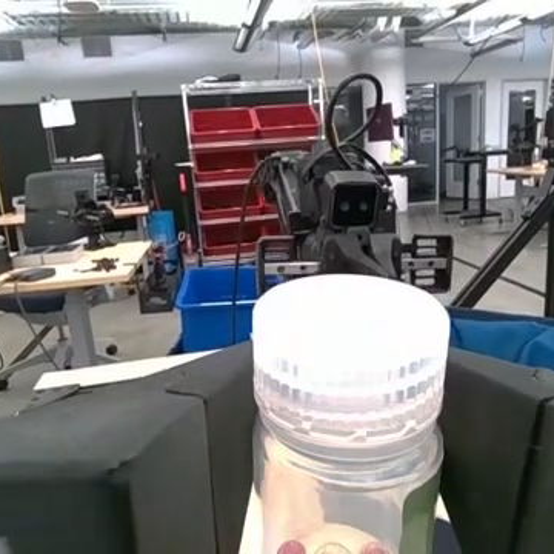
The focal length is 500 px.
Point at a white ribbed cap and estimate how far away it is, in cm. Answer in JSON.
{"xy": [347, 414], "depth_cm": 7.9}
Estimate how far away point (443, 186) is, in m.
5.049
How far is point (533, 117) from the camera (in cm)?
506.3
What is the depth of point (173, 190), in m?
4.341
